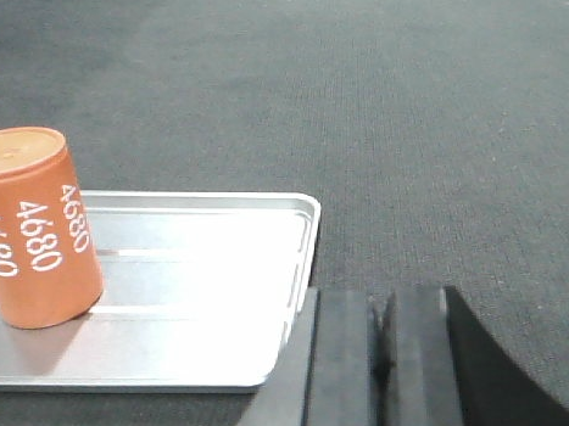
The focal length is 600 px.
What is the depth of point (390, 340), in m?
0.096
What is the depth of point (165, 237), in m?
0.342
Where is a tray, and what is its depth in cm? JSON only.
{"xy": [193, 308], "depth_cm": 29.4}
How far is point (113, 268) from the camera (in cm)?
31.8
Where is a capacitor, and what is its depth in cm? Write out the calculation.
Location: (37, 228)
Opposite edges: (6, 129), (57, 324)
Apparent size = √((57 − 6)² + (324 − 129)²) = 202 px
Real size ≈ 9.3 cm
Distance from the camera = focal length × real size / apparent size = 600 × 9.3 / 202 = 27.6 cm
